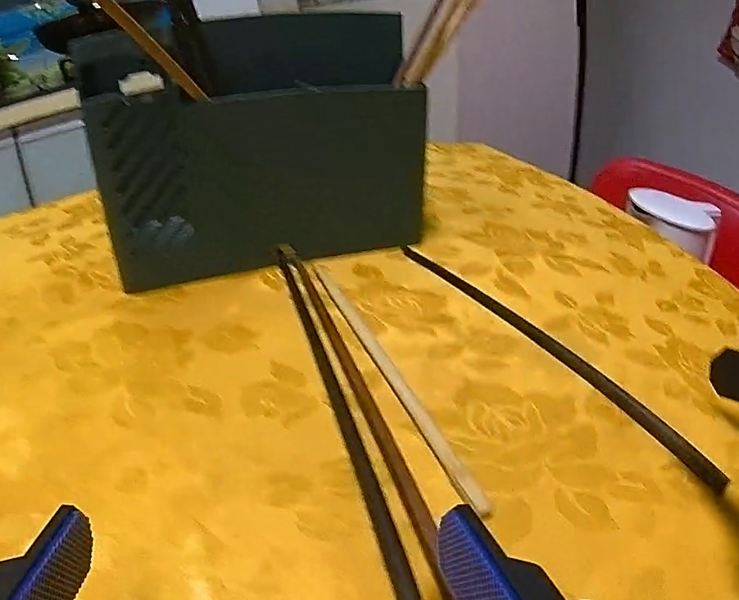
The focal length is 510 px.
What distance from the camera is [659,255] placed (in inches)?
15.28

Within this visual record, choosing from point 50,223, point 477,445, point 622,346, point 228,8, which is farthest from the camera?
point 228,8

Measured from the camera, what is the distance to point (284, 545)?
5.95 inches

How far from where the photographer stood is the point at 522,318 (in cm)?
27.6

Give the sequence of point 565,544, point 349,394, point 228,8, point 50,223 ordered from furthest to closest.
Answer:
1. point 228,8
2. point 50,223
3. point 349,394
4. point 565,544

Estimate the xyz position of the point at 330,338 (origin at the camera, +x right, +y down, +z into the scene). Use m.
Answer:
(-0.020, 0.020, 0.256)

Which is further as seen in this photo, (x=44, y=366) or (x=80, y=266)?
(x=80, y=266)

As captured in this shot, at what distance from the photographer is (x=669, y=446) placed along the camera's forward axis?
0.196 metres

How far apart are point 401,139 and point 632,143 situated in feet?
6.916

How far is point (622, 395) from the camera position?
22.2 centimetres

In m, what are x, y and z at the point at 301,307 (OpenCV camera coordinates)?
(-0.038, 0.004, 0.281)

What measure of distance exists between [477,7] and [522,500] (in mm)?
859

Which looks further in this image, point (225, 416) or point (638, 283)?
point (638, 283)

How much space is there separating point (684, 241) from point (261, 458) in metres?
0.617

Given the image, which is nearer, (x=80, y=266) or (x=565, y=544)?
(x=565, y=544)

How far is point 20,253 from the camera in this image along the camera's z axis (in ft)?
1.188

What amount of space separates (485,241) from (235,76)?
0.691 feet

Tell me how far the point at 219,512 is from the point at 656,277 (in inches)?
13.92

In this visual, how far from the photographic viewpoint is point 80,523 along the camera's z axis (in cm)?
9.2

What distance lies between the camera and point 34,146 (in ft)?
2.542

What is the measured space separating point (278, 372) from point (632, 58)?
7.444 feet

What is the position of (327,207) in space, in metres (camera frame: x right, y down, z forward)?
(-0.025, -0.059, 0.320)

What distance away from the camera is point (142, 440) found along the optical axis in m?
0.188
